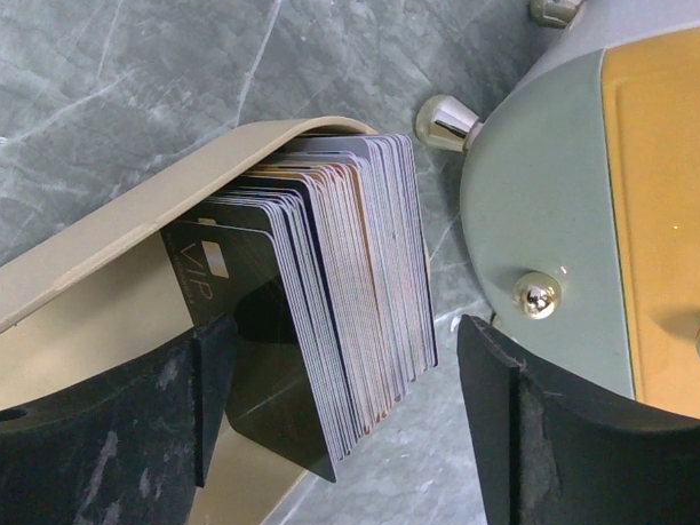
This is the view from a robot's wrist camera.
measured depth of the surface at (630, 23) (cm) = 16.0
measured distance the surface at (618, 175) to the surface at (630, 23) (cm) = 5.0
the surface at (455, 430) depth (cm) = 32.3
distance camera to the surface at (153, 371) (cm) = 9.9
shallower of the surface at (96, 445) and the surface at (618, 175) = surface at (96, 445)
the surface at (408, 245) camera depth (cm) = 15.7
